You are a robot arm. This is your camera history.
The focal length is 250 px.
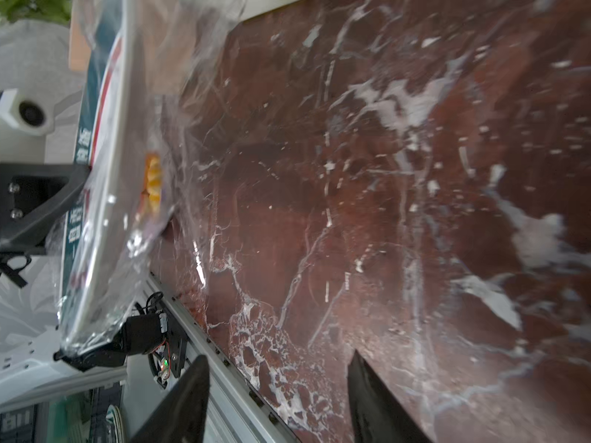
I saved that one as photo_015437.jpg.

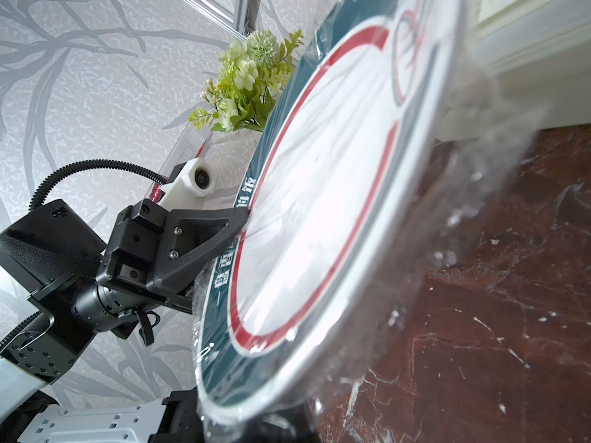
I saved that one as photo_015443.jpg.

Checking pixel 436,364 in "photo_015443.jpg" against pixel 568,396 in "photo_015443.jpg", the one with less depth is pixel 568,396 in "photo_015443.jpg".
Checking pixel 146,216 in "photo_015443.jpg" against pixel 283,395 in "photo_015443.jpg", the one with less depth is pixel 283,395 in "photo_015443.jpg".
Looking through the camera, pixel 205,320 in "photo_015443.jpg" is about 145 mm away.
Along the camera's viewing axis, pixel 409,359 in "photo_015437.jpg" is 157 mm out.
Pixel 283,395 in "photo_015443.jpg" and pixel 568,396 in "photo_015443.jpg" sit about 184 mm from each other.
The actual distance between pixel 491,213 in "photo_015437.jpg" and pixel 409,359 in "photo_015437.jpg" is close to 90 mm.
